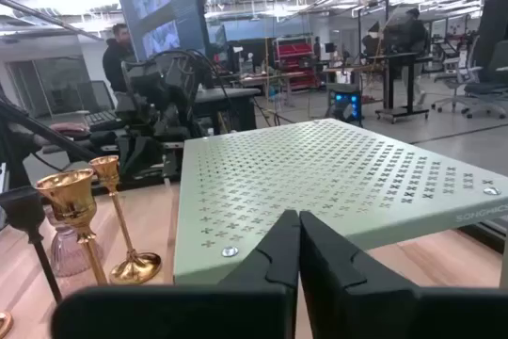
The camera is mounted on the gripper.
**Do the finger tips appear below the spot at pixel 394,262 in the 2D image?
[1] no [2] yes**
1

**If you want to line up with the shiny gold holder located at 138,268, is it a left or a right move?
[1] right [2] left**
2

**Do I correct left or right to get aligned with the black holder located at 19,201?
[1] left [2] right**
1

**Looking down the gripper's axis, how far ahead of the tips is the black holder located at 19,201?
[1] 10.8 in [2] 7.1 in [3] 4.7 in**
3

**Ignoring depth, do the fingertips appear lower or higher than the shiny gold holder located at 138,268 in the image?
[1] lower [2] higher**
2

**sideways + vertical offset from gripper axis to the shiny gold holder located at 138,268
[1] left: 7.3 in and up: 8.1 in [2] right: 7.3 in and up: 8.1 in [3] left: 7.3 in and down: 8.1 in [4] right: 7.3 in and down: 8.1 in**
3

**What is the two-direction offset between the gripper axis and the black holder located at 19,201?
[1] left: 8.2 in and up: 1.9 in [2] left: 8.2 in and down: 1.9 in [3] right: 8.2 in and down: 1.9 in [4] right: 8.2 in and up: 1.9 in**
2

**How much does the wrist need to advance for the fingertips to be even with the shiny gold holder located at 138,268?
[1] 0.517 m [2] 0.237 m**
2

